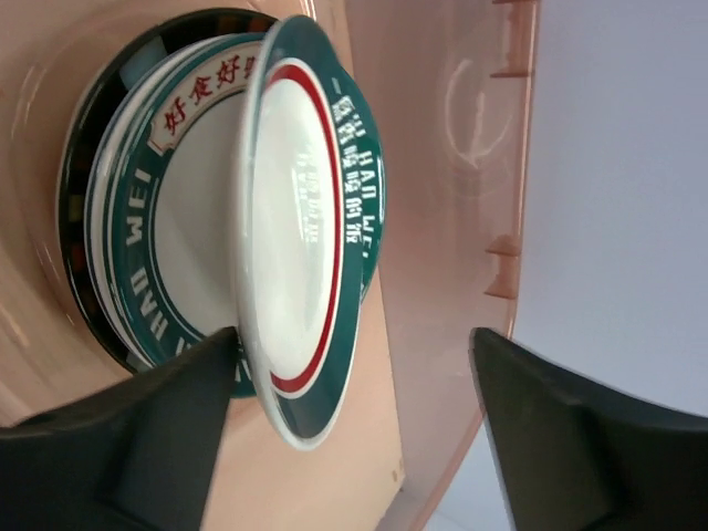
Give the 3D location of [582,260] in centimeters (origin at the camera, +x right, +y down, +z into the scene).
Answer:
(18.0, -0.6, 34.9)

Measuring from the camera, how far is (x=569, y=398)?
0.082 m

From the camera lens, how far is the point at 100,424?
7.0 centimetres

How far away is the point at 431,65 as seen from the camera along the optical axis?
322 millimetres

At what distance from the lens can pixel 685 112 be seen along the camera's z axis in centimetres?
26.2

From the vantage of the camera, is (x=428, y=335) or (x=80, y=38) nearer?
(x=80, y=38)

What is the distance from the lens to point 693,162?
273mm

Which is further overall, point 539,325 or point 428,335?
point 428,335

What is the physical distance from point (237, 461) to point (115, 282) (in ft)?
0.822

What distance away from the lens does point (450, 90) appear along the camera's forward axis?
0.324 meters

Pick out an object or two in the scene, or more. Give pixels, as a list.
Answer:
- teal-rimmed plate (293,221)

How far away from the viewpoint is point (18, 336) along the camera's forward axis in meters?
0.216

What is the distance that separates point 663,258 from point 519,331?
0.480 ft

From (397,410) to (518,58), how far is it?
18.99 inches

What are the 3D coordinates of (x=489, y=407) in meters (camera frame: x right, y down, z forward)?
(0.039, 0.042, 0.131)

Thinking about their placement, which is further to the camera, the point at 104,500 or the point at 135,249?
the point at 135,249

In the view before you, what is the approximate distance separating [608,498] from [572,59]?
0.292m

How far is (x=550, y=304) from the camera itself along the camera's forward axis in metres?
0.389
